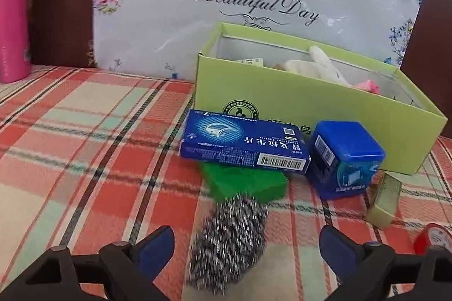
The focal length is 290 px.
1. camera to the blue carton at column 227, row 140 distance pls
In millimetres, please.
236
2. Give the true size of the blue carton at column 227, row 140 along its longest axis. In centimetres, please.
10.7
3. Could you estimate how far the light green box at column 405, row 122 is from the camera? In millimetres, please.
269
